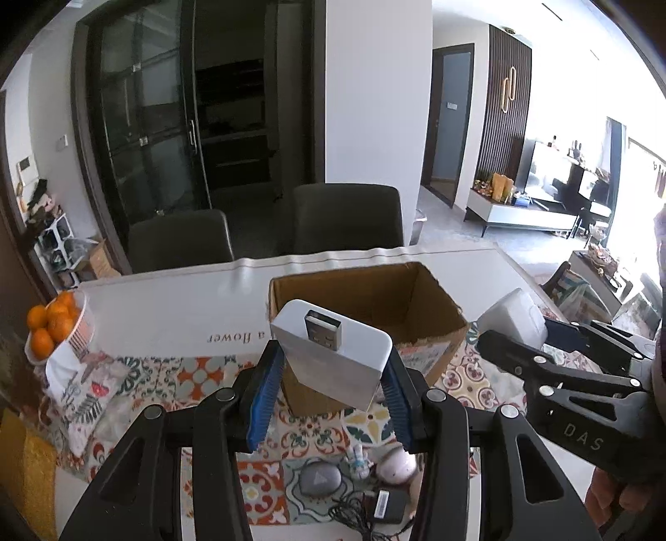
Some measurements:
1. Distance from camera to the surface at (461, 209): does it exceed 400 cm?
Nope.
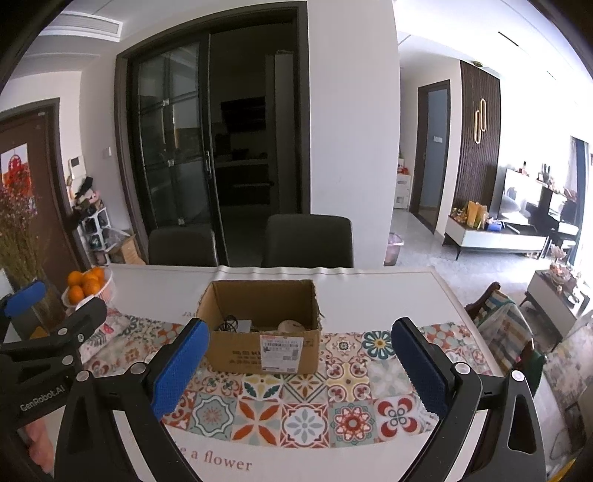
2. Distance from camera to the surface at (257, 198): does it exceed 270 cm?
Yep.
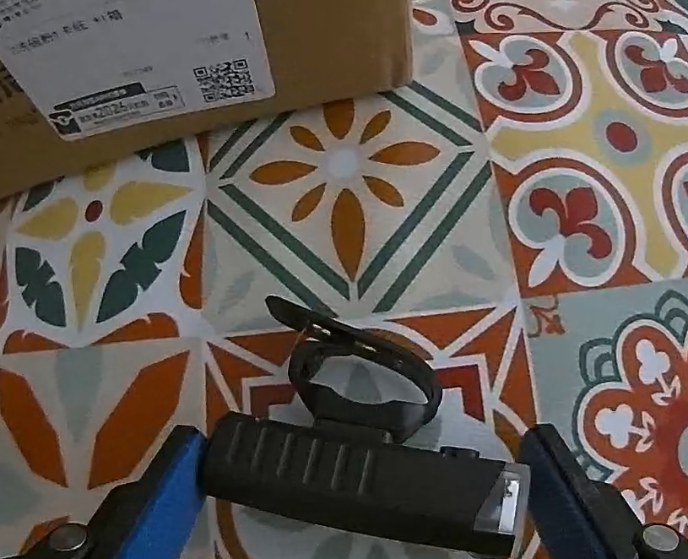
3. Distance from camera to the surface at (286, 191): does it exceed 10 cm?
Yep.
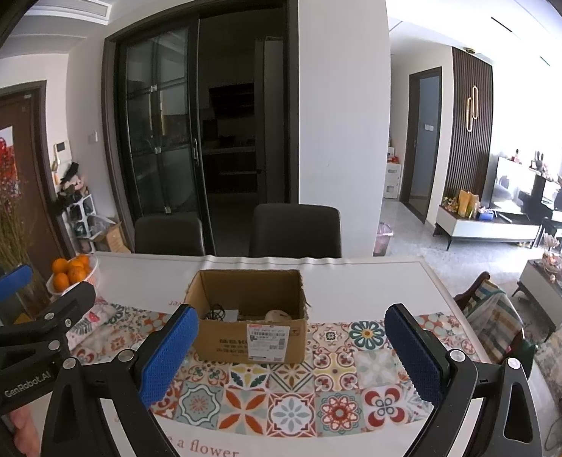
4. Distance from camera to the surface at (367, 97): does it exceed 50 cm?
Yep.
